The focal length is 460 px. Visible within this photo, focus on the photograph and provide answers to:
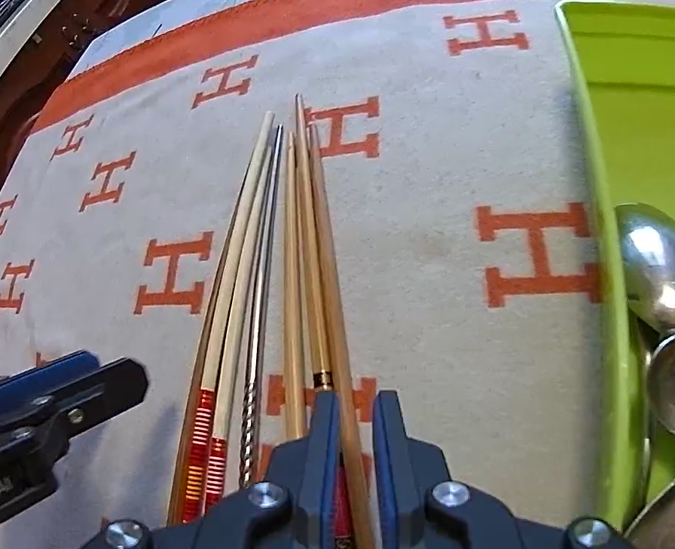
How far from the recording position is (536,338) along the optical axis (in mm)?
153

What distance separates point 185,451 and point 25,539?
0.145 meters

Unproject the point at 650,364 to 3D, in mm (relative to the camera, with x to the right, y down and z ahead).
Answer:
(88, 25, 106)

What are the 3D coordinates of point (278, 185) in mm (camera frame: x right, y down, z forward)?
(-30, -45, 229)

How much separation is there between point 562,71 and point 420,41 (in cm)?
8.7

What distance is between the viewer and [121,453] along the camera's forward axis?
19.2 centimetres

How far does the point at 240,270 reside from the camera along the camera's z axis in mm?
208

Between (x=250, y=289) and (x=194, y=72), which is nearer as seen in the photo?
(x=250, y=289)

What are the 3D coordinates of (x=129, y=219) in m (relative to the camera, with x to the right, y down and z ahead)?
(-0.129, -0.034, 0.264)

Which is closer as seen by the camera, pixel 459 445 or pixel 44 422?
pixel 44 422

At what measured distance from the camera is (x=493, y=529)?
68 mm

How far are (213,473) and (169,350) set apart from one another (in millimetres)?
67

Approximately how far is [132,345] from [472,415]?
0.167m

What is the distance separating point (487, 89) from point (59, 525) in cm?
32.0

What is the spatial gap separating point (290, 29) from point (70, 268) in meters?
0.225

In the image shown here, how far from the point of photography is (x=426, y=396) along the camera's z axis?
0.158 m

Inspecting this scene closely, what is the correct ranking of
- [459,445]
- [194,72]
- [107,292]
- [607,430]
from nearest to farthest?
[607,430] → [459,445] → [107,292] → [194,72]

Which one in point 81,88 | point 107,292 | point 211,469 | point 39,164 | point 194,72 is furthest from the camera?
point 81,88

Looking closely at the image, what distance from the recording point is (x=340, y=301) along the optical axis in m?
0.186

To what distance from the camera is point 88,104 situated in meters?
0.376

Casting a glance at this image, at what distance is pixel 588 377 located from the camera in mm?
140

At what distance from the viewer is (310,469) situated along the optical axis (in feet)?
0.293

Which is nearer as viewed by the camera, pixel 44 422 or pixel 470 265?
pixel 44 422
